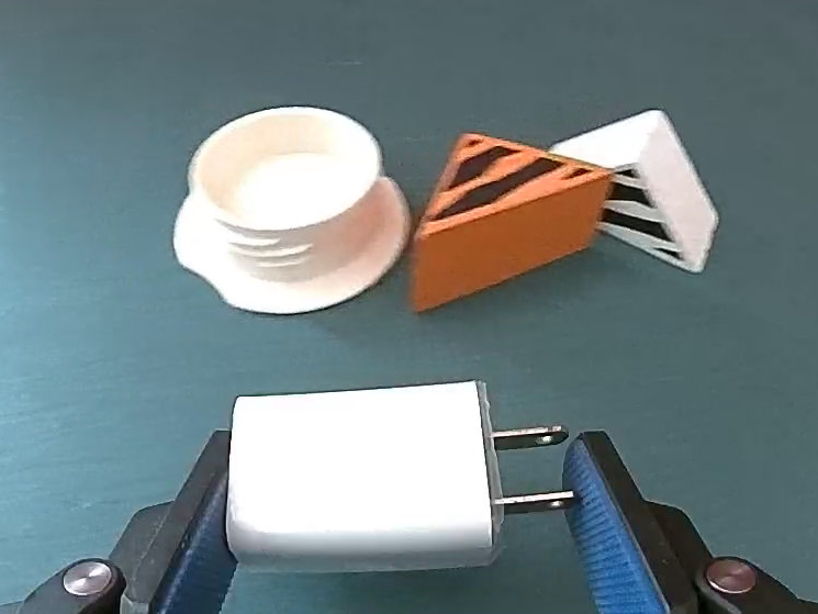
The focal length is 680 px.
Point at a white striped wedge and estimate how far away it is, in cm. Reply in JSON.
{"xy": [654, 189], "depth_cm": 17.5}
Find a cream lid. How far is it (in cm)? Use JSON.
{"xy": [292, 211], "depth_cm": 17.4}
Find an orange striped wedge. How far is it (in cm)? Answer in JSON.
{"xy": [506, 233], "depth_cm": 16.5}
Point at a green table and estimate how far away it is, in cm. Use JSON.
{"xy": [797, 156], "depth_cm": 22.9}
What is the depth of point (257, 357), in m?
0.16
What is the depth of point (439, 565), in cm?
10.0
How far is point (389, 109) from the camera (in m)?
0.23
